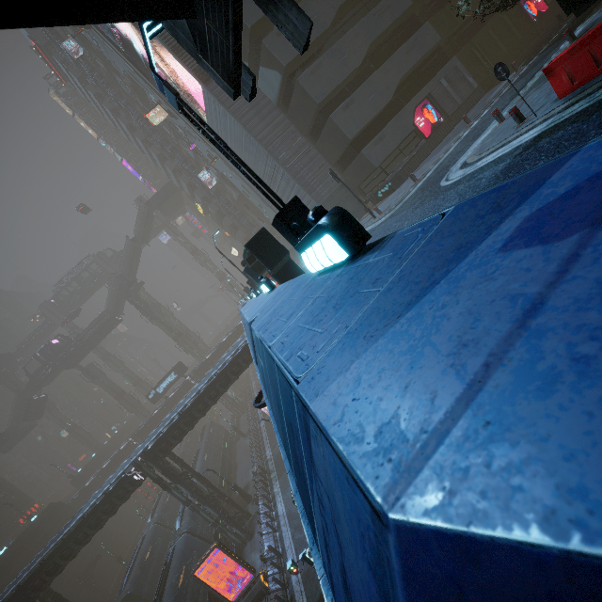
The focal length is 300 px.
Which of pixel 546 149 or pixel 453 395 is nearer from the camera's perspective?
pixel 453 395

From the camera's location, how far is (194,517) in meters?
27.4

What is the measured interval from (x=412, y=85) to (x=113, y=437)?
277 feet

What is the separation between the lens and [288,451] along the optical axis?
227 cm

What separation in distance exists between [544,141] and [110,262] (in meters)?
79.1

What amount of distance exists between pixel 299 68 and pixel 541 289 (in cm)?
2541

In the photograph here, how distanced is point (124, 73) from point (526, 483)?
49.3m

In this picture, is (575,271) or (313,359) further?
(313,359)

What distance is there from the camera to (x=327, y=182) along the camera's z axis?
23578 millimetres

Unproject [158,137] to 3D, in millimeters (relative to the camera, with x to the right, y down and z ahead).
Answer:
(-19588, -22433, 41375)

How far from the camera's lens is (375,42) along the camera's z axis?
21.0m

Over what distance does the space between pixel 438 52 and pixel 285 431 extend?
99.4 feet

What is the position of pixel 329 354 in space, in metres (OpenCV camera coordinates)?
(0.12, 0.23, 1.31)

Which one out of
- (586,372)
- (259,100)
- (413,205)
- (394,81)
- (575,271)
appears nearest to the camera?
(586,372)

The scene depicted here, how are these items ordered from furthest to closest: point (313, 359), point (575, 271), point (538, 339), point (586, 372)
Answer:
point (313, 359)
point (575, 271)
point (538, 339)
point (586, 372)

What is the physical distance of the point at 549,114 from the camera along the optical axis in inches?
310

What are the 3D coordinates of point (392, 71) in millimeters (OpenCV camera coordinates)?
(6232, -15564, 20453)

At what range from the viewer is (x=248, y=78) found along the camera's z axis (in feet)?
14.3

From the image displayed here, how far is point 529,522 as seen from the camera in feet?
1.20

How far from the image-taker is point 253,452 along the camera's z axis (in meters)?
36.5

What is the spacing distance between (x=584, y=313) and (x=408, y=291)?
2.12 feet

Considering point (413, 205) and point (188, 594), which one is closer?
point (413, 205)

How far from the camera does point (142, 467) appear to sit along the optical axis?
23.8 m
